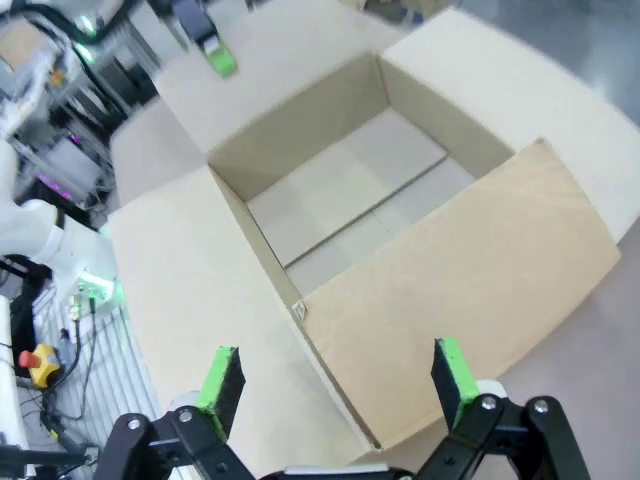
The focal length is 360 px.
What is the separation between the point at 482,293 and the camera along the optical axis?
22.9 cm

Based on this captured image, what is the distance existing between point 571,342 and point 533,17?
209.9 centimetres

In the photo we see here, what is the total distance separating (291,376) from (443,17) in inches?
17.39

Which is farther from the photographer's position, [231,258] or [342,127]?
[342,127]

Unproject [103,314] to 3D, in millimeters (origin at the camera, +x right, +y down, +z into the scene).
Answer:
(-453, 137, 654)

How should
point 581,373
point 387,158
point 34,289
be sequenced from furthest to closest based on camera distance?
point 34,289 > point 387,158 > point 581,373

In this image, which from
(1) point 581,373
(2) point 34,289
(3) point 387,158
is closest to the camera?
(1) point 581,373

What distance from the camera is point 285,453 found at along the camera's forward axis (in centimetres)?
23.1

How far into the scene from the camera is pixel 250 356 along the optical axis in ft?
0.899

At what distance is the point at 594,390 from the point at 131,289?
1.517ft

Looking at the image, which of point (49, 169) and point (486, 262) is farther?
point (49, 169)

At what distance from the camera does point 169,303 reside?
301 millimetres

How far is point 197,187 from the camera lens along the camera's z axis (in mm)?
377

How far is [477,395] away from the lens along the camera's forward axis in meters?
0.098

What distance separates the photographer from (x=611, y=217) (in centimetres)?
23.5

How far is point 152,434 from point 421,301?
18.6 centimetres

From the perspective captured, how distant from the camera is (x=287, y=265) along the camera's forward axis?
0.415 meters

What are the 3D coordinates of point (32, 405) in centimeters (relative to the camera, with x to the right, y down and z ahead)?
(-68.6, 37.3, 60.7)

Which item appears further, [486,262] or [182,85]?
[182,85]

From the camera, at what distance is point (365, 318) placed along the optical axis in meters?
0.238

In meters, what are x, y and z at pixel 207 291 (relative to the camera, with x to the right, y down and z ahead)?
(-0.099, 0.038, 0.307)

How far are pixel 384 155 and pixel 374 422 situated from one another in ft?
1.051

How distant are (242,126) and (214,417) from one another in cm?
34.6
